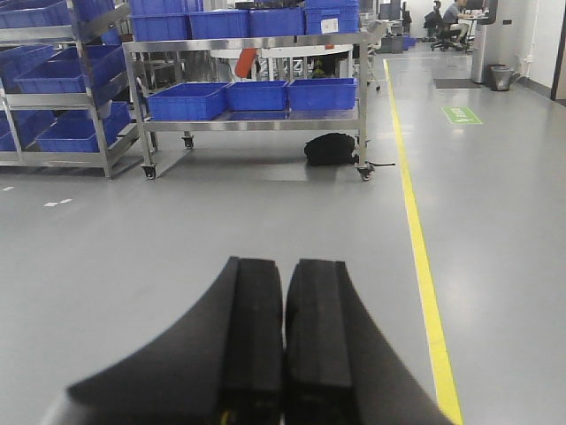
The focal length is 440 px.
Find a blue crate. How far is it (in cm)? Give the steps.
Location: (193, 101)
Edge pixels: (149, 101), (226, 101)
Apparent size = 226 − 149 = 77 px
Real size ≈ 52.0 cm
Distance from the camera = focal length × real size ÷ apparent size = 440 × 52.0 ÷ 77 = 297.1 cm
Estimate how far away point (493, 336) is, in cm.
138.4
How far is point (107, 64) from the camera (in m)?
3.006
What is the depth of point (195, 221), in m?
2.239
